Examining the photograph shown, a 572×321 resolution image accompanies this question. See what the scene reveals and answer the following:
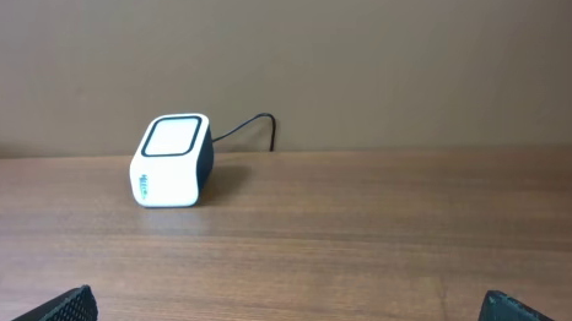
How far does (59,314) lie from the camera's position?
80 millimetres

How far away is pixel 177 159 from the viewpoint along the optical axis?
0.502 metres

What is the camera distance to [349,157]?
600mm

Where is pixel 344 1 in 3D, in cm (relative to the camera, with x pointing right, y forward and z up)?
(7.8, 53.4, 21.3)

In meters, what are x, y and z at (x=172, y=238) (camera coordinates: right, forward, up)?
(-0.128, 0.451, -0.089)

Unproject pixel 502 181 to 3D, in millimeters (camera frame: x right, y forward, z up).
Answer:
(272, 496, -27)

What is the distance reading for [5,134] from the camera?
71.9 centimetres

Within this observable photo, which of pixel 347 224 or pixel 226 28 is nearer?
pixel 347 224

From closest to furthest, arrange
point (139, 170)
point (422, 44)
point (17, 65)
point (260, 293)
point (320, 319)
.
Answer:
point (320, 319)
point (260, 293)
point (139, 170)
point (422, 44)
point (17, 65)

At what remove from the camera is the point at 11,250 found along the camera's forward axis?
458 mm

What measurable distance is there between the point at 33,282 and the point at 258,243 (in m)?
0.232

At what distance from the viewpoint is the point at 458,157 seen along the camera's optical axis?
568 millimetres

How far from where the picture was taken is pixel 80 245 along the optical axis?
1.492ft

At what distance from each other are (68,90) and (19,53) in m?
0.093

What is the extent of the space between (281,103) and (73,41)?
13.39 inches

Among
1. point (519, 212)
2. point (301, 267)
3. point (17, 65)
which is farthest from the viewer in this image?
point (17, 65)

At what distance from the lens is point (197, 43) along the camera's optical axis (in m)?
0.591

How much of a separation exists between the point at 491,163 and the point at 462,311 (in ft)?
0.949

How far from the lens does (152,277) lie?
0.394 m

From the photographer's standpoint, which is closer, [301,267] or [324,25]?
[301,267]

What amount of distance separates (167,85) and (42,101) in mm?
235

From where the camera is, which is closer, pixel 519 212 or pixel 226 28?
pixel 519 212

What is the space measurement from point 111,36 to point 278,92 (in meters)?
0.269
